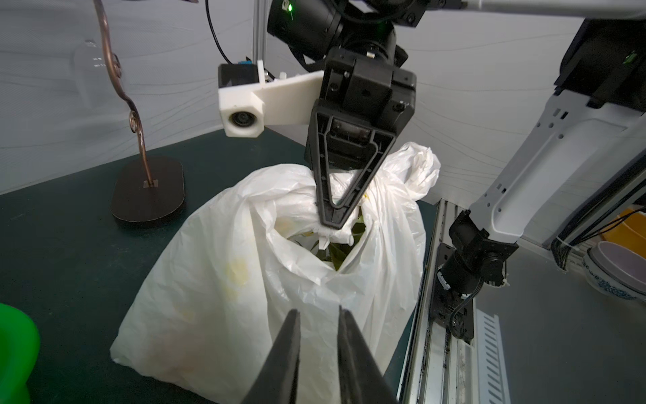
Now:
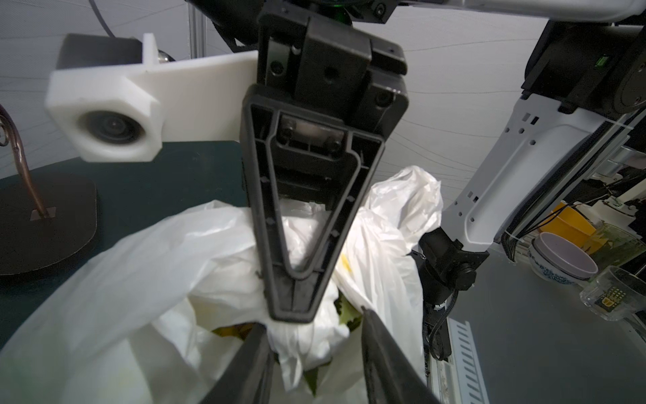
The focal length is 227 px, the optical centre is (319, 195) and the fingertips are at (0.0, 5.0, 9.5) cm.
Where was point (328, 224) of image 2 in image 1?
[354, 183]
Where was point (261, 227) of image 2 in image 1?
[319, 180]
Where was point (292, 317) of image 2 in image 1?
[331, 224]
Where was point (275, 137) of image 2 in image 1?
[329, 132]
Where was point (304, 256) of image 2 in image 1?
[340, 197]
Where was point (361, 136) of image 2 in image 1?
[380, 133]
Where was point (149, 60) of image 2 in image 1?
[263, 80]
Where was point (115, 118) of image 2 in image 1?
[244, 114]
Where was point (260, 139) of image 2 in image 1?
[320, 133]
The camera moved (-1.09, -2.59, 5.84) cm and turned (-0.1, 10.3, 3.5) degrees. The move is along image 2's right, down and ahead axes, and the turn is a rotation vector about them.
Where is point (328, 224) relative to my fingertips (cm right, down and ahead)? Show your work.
In image 1: (354, 183)
Lens distortion: small, but non-square pixels can throw off triangulation
Depth by eye ≈ 9.9 cm
Right of the camera = (x - centre x) * depth / focal length = (328 - 319) * 9.9 / 227 = 0.4 cm
Down from the camera = (y - centre y) * depth / focal length = (224 - 195) * 9.9 / 227 = 1.3 cm
Offset = (right, down, depth) - fingertips = (0.4, 1.3, 9.9) - (0.0, 5.0, 9.5) = (0.4, -3.7, 0.4) cm
Between the fingers? no
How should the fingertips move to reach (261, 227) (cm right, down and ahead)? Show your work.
In image 1: (319, 180)
Lens distortion: small, but non-square pixels can throw off triangulation
Depth by eye ≈ 9.1 cm
Right of the camera = (x - centre x) * depth / focal length = (261 - 319) * 9.1 / 227 = -2.3 cm
Down from the camera = (y - centre y) * depth / focal length = (227 - 195) * 9.1 / 227 = 1.3 cm
Offset = (right, down, depth) - fingertips = (-2.3, 1.3, 9.1) - (0.0, 5.0, 9.5) = (-2.3, -3.7, -0.4) cm
Between the fingers? no
